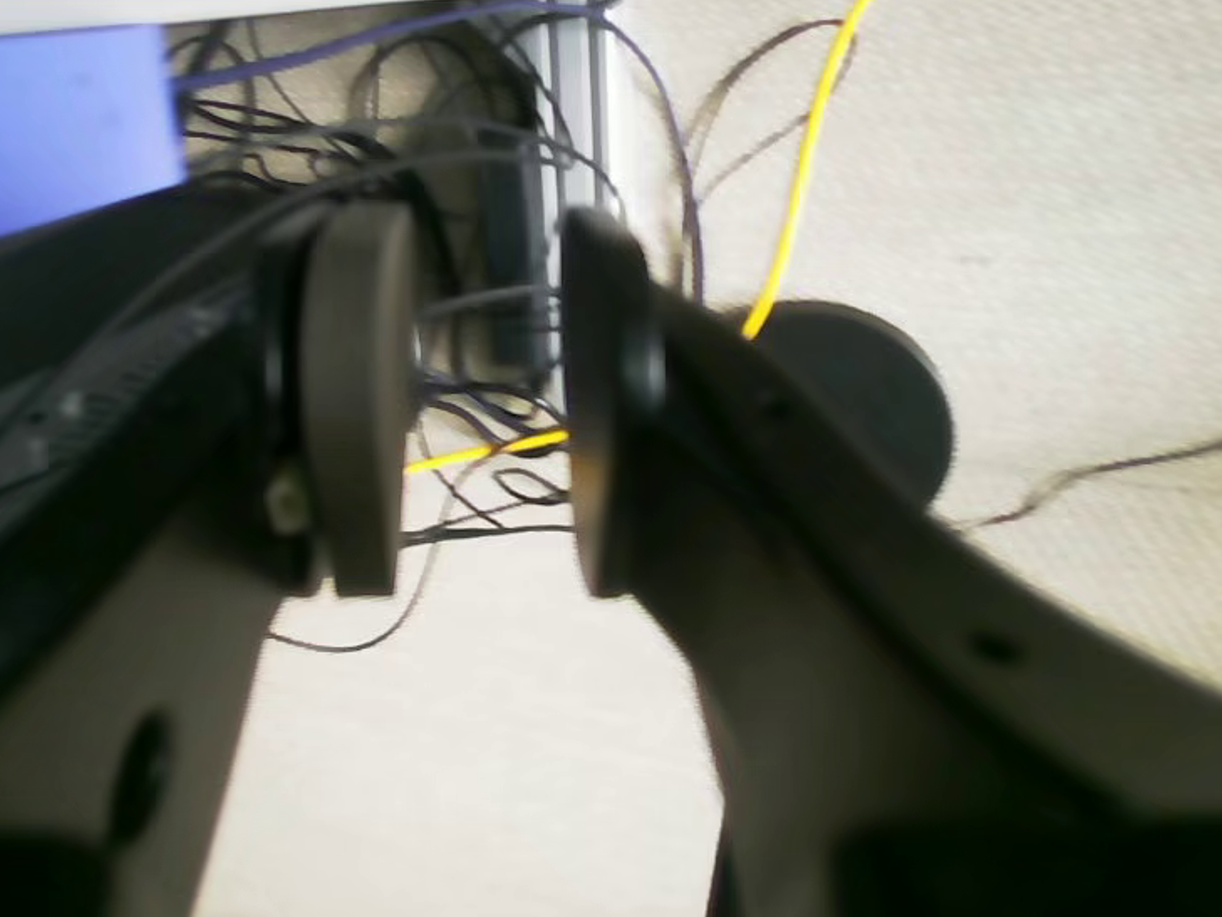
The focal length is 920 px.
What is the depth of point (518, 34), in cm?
69.0
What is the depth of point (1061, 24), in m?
0.579
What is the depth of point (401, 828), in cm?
112.6
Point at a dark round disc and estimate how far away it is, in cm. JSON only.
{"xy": [880, 388], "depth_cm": 67.8}
